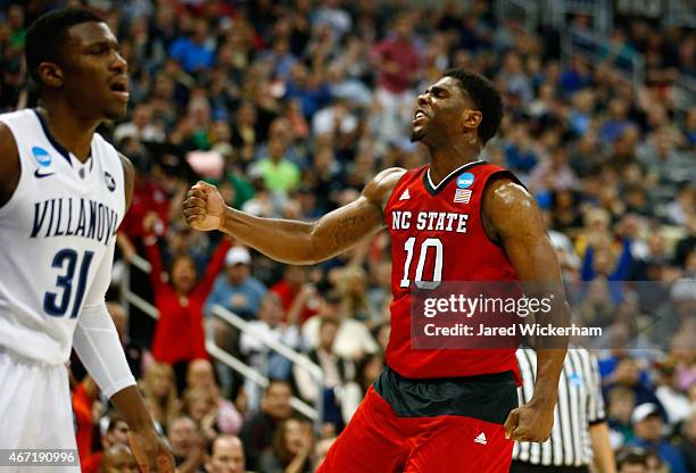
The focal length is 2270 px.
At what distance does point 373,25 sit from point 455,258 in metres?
26.7

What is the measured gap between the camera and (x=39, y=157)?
7832 mm

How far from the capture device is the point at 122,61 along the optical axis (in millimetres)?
8211

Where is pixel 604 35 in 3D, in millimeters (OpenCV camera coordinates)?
(4659, -3647, 41187)

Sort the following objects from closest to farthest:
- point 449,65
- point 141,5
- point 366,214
point 366,214, point 141,5, point 449,65

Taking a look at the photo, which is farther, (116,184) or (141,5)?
(141,5)

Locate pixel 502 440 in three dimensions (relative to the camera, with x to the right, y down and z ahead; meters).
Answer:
(0.64, 0.85, 9.48)

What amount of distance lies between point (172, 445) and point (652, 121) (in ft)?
68.7

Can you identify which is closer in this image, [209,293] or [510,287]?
[510,287]

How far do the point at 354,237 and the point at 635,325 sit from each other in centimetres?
1140

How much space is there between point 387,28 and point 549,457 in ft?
79.7

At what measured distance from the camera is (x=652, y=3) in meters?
43.2

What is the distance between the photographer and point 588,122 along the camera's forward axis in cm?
3534

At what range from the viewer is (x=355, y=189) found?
2612cm

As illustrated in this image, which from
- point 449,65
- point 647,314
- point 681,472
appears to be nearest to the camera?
point 681,472

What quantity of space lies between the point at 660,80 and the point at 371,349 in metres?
18.6

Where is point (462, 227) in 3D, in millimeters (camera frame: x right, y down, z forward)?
(486, -36, 9633)

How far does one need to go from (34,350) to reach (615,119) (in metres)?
28.2

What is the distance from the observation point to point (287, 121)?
28125 millimetres

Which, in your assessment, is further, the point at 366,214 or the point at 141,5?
the point at 141,5

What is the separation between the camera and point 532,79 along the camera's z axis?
36656 millimetres

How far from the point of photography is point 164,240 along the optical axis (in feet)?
67.2

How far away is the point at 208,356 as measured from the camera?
19687 millimetres
